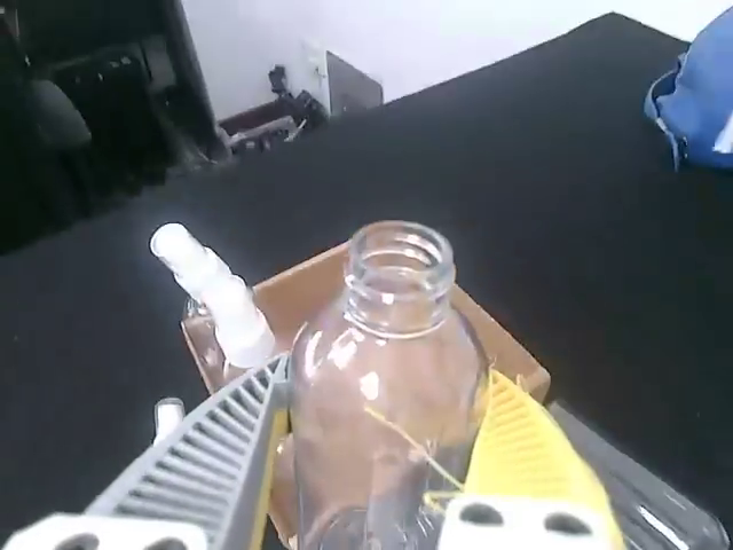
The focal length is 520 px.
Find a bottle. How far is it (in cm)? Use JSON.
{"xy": [391, 369], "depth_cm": 10.1}
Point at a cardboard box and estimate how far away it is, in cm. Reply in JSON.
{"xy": [291, 297], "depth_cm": 37.0}
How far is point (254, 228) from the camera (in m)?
0.462
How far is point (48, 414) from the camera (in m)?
0.348
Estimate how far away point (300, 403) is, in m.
0.109
